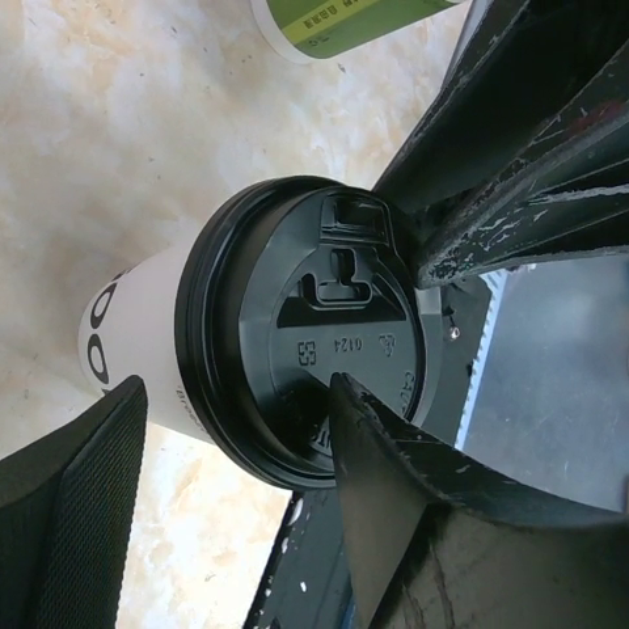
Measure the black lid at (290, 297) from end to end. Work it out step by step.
Actual size ~ 8.4 cm
Endpoints: (267, 182), (329, 485)
Size in pixels = sqrt((329 - 267)**2 + (485 - 182)**2) = 309 px
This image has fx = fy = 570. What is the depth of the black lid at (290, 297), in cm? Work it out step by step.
Depth = focal length * actual size / size in pixels = 570 * 8.4 / 309 = 15.5 cm
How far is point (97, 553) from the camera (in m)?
0.095
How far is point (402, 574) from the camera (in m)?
0.081
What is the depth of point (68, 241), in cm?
23.5
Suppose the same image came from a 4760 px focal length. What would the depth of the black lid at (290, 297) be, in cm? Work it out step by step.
Depth = focal length * actual size / size in pixels = 4760 * 8.4 / 309 = 129.4 cm
